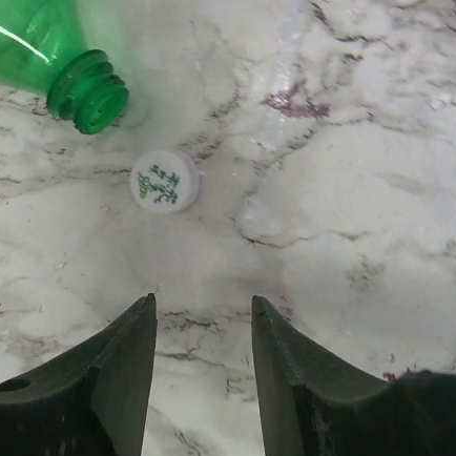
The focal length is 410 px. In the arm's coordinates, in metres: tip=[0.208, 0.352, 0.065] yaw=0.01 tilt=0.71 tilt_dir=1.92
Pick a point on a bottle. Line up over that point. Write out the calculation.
Bottle: pixel (22, 44)
Where the gripper would land: (236, 274)
Offset right in the picture ≈ -0.068 m
Offset up in the picture ≈ 0.096 m
Picture right, in the arm's axes = (cos(yaw), sin(yaw)) = (cos(0.01), sin(0.01)) = (1.000, 0.010)
Picture up, in the arm's axes = (-sin(yaw), cos(yaw)) = (-0.010, 1.000)
Move = offset right * picture right + offset up * picture up = -0.068 * (1.000, 0.010) + 0.096 * (-0.010, 1.000) = (-0.069, 0.095) m
Goal = tip + move = (0.208, 0.352) + (-0.069, 0.095) = (0.139, 0.447) m
Distance to move = sqrt((-0.069)^2 + 0.095^2) = 0.117 m
Lined up before moving (within 0.02 m)? 0.117 >= 0.02, so no
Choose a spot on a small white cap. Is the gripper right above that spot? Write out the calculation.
Small white cap: pixel (165, 175)
Where the gripper would land: (236, 274)
Offset right in the picture ≈ -0.029 m
Offset up in the picture ≈ 0.046 m
Picture right, in the arm's axes = (cos(yaw), sin(yaw)) = (cos(0.01), sin(0.01)) = (1.000, 0.010)
Picture up, in the arm's axes = (-sin(yaw), cos(yaw)) = (-0.010, 1.000)
Move = offset right * picture right + offset up * picture up = -0.029 * (1.000, 0.010) + 0.046 * (-0.010, 1.000) = (-0.029, 0.046) m
Goal = tip + move = (0.208, 0.352) + (-0.029, 0.046) = (0.179, 0.398) m
Distance to move = sqrt((-0.029)^2 + 0.046^2) = 0.054 m
Lined up (within 0.02 m)? 0.054 >= 0.02, so no
